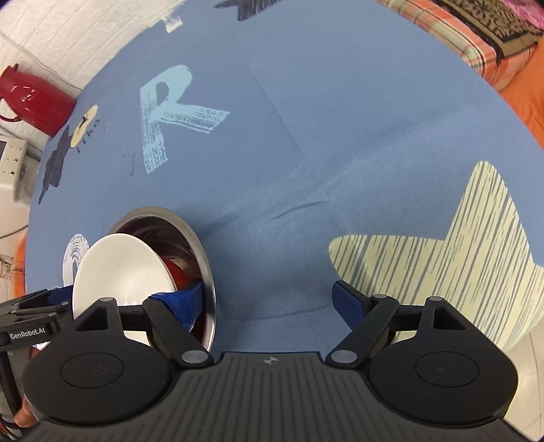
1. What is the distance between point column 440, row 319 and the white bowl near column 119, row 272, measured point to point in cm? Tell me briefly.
Approximately 19cm.
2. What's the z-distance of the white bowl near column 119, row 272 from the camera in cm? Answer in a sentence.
The white bowl near column 119, row 272 sits about 16cm away.
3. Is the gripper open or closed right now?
The gripper is open, with its two fingers spread apart.
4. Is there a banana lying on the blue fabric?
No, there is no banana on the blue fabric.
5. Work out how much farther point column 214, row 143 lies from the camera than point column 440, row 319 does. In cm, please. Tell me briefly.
Around 16cm, I think.
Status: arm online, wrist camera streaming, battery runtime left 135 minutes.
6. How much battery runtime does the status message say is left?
135 minutes
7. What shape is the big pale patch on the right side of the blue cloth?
A striped star
